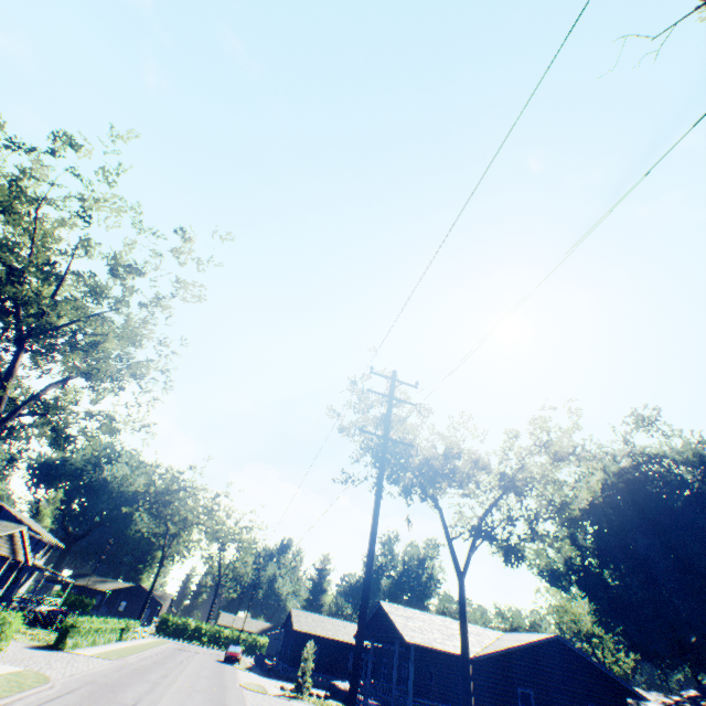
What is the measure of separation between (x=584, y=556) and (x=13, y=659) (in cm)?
4691

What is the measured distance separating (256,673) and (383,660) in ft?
45.7

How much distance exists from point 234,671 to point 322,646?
1173cm

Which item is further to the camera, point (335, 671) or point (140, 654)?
point (335, 671)

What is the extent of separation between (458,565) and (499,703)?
33.0 feet

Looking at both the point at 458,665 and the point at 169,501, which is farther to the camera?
the point at 169,501

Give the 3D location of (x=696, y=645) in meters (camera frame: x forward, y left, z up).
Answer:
(30.00, -29.20, -24.89)

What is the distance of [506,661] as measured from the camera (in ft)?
73.6

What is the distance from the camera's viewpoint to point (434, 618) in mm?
26375

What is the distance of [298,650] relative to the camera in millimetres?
41969

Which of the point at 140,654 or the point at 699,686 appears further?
the point at 140,654

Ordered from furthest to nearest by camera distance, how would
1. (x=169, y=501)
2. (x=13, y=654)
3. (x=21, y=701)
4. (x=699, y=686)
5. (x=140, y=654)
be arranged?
(x=169, y=501) > (x=140, y=654) > (x=13, y=654) > (x=699, y=686) > (x=21, y=701)

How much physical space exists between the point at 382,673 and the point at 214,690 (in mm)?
19217

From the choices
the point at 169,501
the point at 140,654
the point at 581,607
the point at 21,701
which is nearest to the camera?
the point at 21,701

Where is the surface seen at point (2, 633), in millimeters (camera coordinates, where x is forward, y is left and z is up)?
(16172, 16046, -12862)

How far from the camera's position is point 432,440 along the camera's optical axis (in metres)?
20.4

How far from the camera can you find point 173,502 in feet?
180

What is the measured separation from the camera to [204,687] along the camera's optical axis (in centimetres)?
2280

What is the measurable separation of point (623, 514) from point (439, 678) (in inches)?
865

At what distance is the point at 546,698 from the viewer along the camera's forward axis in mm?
21844

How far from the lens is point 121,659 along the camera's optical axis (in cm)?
2617

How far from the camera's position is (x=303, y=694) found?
1185 inches

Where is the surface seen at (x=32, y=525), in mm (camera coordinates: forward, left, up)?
(46938, 42610, -22955)
